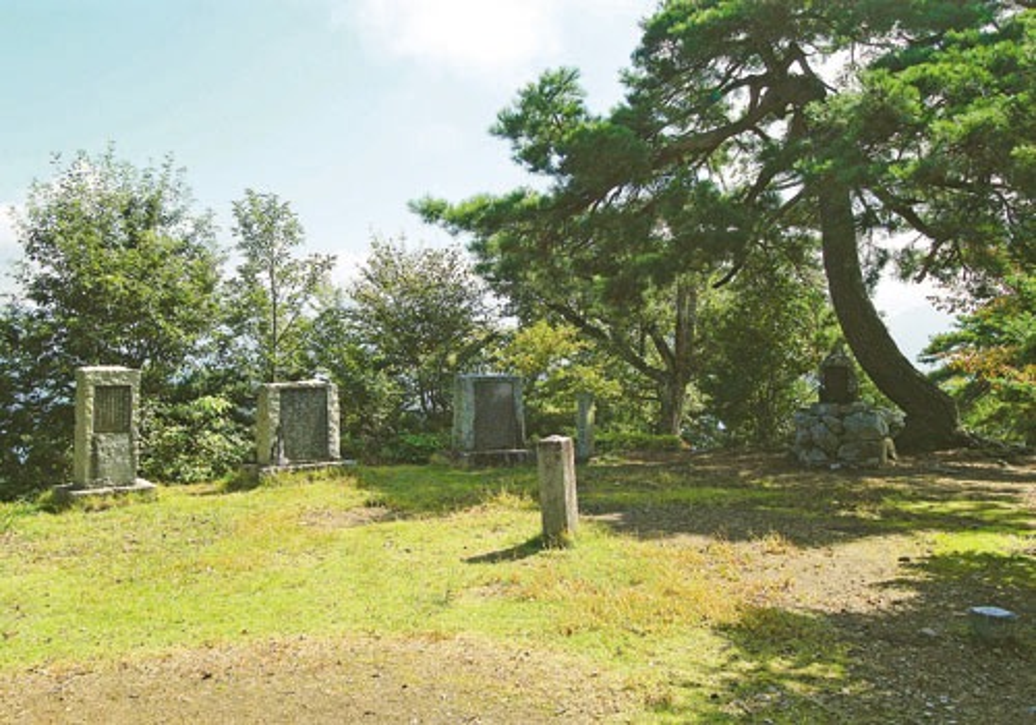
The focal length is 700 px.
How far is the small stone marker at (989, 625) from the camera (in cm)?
412.9
